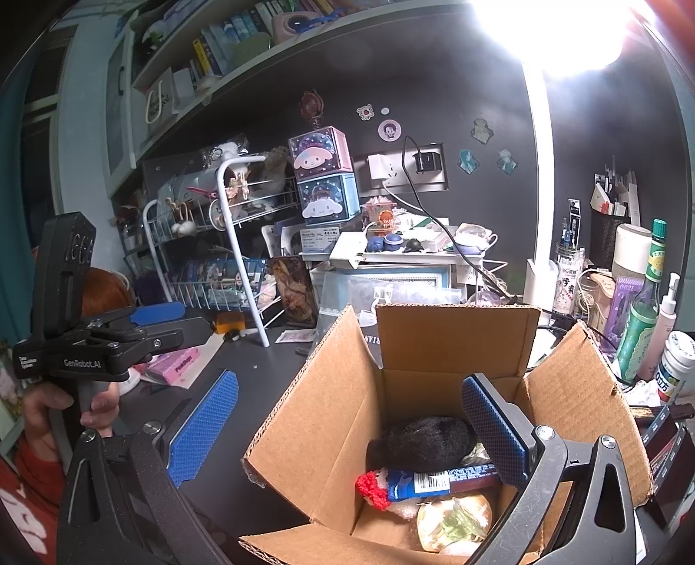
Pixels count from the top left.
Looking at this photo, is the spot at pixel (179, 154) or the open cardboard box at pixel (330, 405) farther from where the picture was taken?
The spot at pixel (179, 154)
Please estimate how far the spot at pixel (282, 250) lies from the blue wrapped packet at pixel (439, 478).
0.490 meters
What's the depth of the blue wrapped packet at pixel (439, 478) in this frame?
0.180 meters
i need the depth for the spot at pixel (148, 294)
0.669 meters
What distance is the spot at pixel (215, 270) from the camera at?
0.564 meters
